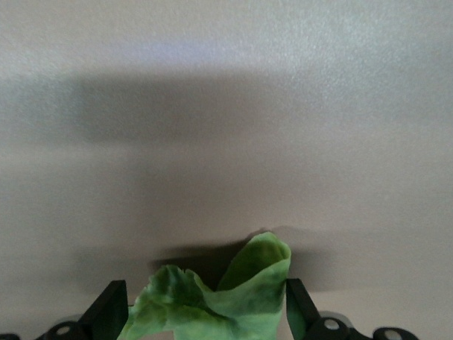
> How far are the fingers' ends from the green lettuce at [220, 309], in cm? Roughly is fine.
about 3 cm
